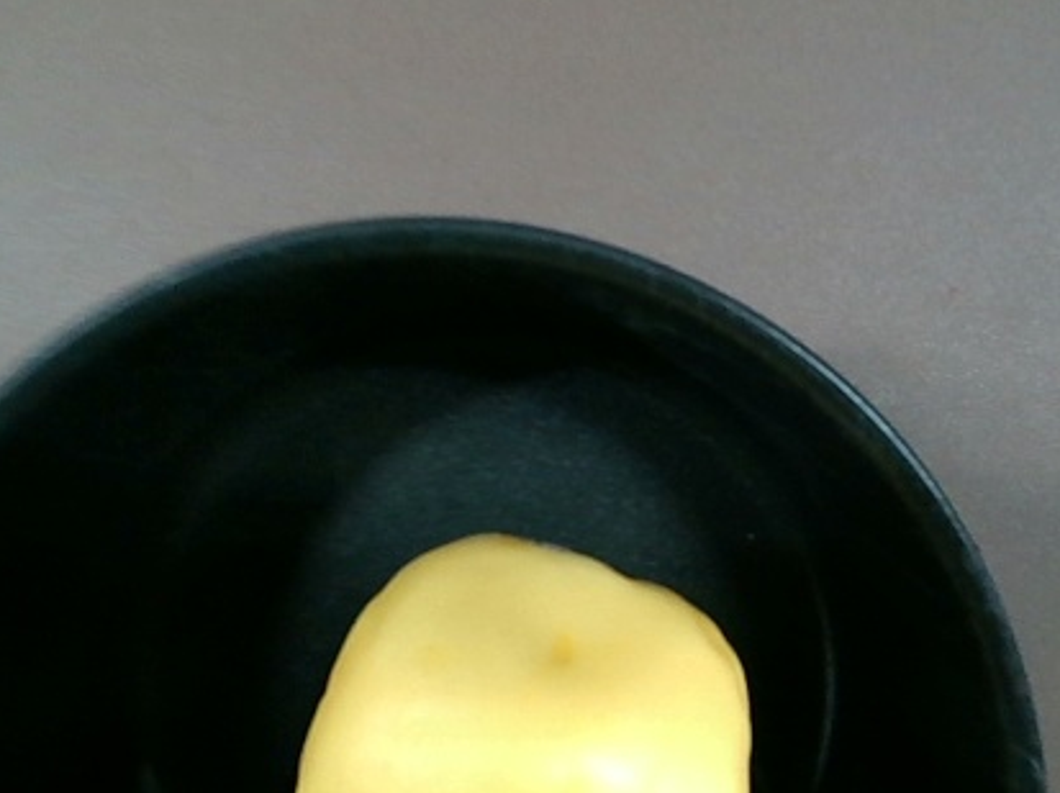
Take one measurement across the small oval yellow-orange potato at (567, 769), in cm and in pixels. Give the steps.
True size ~ 5.6 cm
Endpoints: (299, 769), (748, 769)
Size in pixels = 748 - 299 = 449 px
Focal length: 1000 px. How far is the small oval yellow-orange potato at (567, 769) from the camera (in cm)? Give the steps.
Distance = focal length * true size / size in pixels = 1000 * 5.6 / 449 = 12.5 cm
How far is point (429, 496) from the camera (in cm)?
20.4
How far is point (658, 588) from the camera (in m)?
0.142
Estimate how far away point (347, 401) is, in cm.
19.6
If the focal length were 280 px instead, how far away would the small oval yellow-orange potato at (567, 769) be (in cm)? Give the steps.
Distance = focal length * true size / size in pixels = 280 * 5.6 / 449 = 3.5 cm
